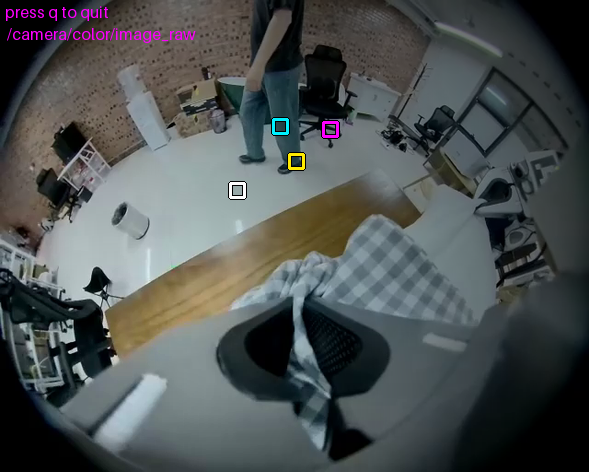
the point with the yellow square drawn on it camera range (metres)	1.39
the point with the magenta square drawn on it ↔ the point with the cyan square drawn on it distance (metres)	1.32
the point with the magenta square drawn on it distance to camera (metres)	1.89
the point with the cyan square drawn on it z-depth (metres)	1.02
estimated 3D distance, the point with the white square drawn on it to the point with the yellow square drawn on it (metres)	0.69
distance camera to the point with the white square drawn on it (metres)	1.32
